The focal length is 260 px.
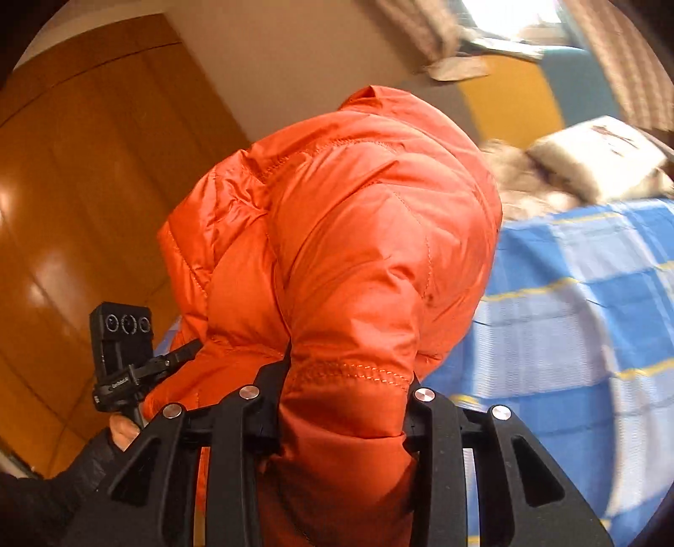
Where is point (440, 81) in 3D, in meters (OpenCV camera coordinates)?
(0.417, -0.811, 0.758)

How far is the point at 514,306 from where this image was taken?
0.295 metres

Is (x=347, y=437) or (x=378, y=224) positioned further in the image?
(x=378, y=224)

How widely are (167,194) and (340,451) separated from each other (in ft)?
4.908

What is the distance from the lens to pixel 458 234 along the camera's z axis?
11.0cm

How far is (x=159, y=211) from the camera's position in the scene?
1093 mm

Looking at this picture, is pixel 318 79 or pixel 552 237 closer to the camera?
pixel 552 237

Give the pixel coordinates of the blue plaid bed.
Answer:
[590,303]

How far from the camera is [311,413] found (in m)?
0.072

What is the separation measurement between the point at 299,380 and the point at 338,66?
1566 millimetres

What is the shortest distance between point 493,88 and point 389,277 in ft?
3.674

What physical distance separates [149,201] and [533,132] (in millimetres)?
1794

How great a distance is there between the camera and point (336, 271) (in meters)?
0.091

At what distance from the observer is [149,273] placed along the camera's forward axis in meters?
1.046

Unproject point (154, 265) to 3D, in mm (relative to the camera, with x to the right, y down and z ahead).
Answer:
(-914, -83, 1068)

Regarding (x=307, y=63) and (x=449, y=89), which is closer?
(x=449, y=89)

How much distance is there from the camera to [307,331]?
0.084 meters

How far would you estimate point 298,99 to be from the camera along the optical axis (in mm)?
1294
